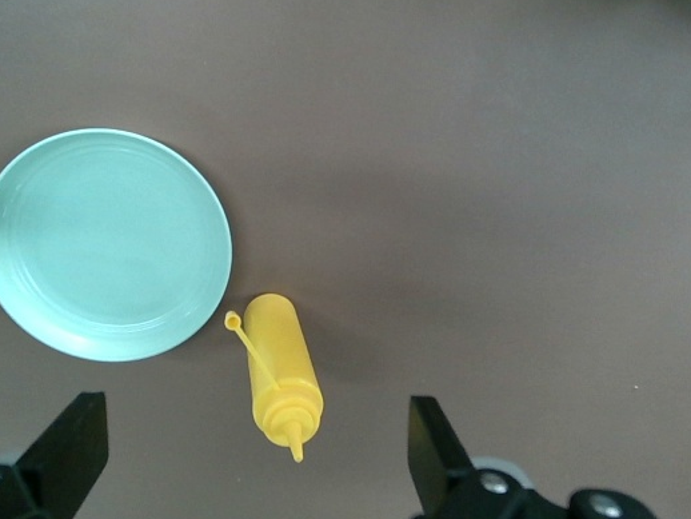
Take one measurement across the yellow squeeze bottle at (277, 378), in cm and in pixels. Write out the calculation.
Physical size ~ 4.6 cm
Endpoints: (250, 387), (313, 368)
Size in the image = sqrt((313 - 250)**2 + (387 - 368)**2) = 66 px
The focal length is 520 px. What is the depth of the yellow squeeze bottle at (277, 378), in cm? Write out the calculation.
Distance = focal length * physical size / size in the image = 520 * 4.6 / 66 = 36.2 cm
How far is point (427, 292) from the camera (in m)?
0.483
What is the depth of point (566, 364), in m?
0.523
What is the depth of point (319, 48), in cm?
41.4
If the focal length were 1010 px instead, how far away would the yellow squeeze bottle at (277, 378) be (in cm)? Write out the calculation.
Distance = focal length * physical size / size in the image = 1010 * 4.6 / 66 = 70.4 cm
